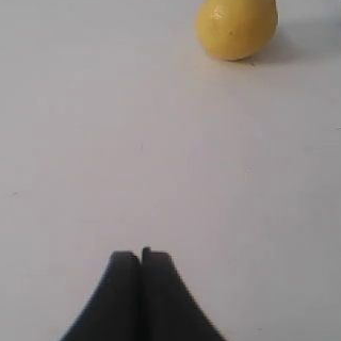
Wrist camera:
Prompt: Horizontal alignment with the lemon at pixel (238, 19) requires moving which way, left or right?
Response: Right

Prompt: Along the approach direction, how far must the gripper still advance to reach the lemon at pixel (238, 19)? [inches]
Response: ~11.0 inches

